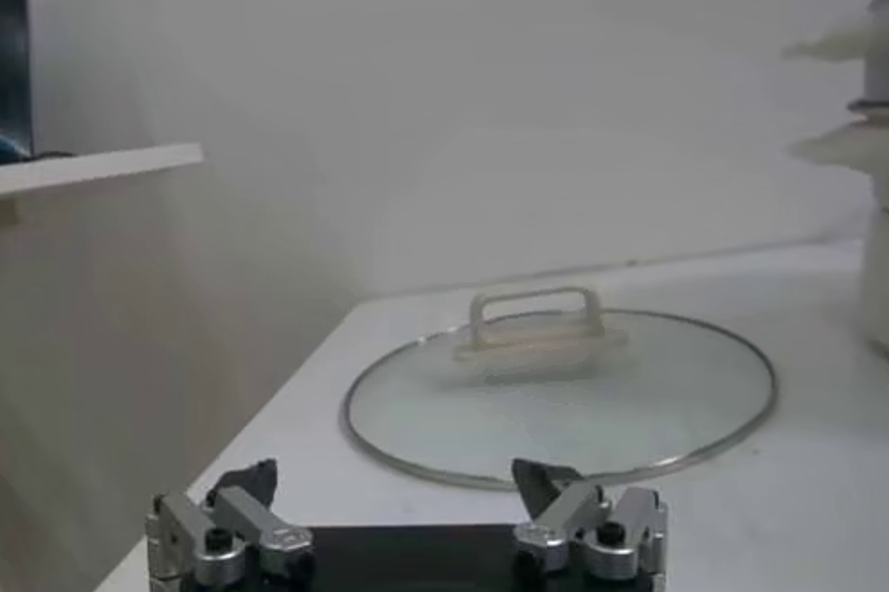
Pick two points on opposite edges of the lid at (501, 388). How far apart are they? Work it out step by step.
True size ≈ 28.2 cm
Opposite edges: (349, 394), (775, 379)
Size in the image = sqrt((775 - 349)^2 + (394 - 379)^2) = 426 px
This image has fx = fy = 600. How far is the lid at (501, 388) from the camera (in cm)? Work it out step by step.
Distance from the camera = focal length * true size / size in the image = 600 * 28.2 / 426 = 39.7 cm
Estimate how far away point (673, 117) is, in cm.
62.1
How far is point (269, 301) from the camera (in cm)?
80.3
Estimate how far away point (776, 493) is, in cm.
26.2
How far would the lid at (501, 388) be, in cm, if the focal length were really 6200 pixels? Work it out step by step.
Distance from the camera = focal length * true size / size in the image = 6200 * 28.2 / 426 = 410.4 cm
